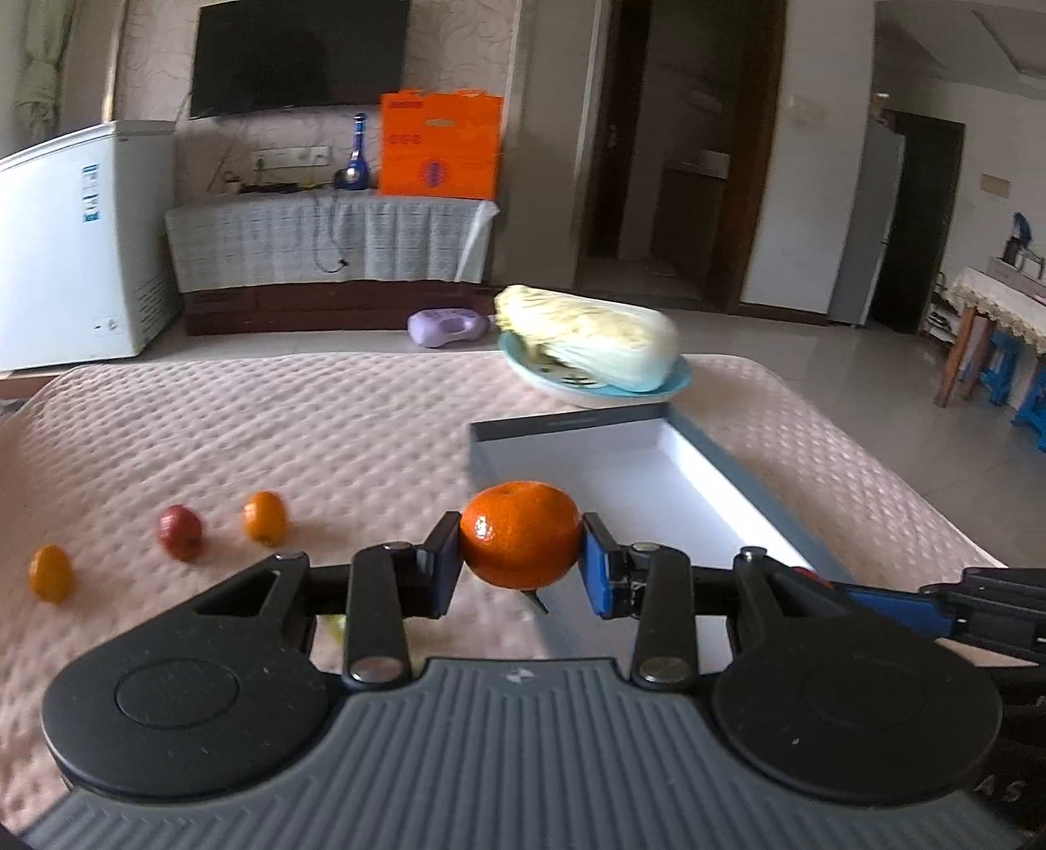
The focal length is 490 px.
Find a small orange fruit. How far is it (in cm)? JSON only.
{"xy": [521, 529], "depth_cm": 12.7}
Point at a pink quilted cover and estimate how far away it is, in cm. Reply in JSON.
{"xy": [357, 438], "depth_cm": 38.3}
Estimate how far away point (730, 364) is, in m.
0.616
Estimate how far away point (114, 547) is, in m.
0.232
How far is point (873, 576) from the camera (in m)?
0.285
